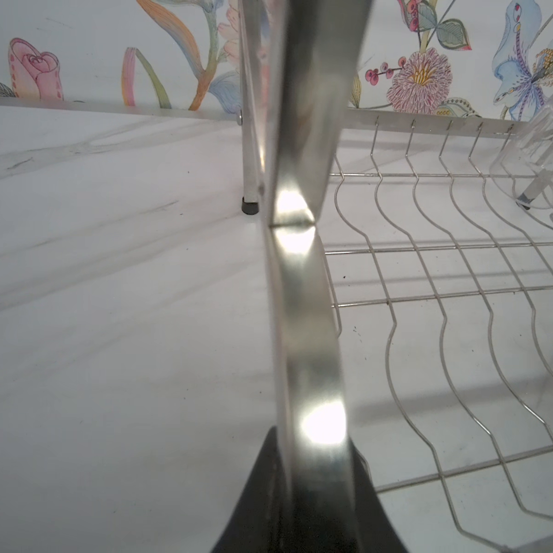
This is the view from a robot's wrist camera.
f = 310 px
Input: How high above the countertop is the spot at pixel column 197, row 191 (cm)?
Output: 0.0cm.
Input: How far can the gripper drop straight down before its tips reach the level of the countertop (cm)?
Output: 10.0cm.
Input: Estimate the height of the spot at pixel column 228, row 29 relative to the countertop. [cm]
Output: 6.3cm.
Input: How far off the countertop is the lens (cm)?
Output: 20.5cm.
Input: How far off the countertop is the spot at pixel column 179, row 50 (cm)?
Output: 4.0cm.
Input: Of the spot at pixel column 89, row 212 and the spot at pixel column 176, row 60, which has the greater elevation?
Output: The spot at pixel column 176, row 60.
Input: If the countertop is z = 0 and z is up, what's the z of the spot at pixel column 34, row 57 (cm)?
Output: 2.1cm.
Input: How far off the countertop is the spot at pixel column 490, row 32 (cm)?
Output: 9.2cm.
